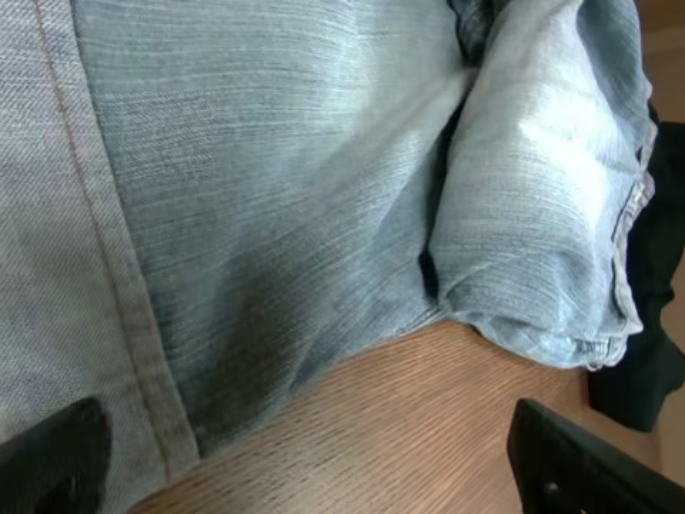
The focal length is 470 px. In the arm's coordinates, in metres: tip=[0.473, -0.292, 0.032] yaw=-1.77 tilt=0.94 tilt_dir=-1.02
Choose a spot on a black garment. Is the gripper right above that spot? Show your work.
Black garment: pixel (631, 386)
Spot straight below the gripper: (196, 396)
Error right in the image: about 0.390 m
Error up in the image: about -0.030 m (as if seen from straight overhead; perspective puts the point's pixel above the landing spot)
Image right, in the arm's axes = (cos(yaw), sin(yaw)) = (cos(-1.77), sin(-1.77)) = (-0.198, -0.980)
Image up, in the arm's axes = (-sin(yaw), cos(yaw)) = (0.980, -0.198)
Move = error right * image right + error up * image up = 0.390 * (-0.198, -0.980) + (-0.030) * (0.980, -0.198) = (-0.107, -0.376) m
Goal = tip + move = (0.473, -0.292) + (-0.107, -0.376) = (0.366, -0.668) m
Length of the move = sqrt((-0.107)^2 + (-0.376)^2) = 0.391 m
Lined up (within 0.02 m)? 0.391 >= 0.02, so no
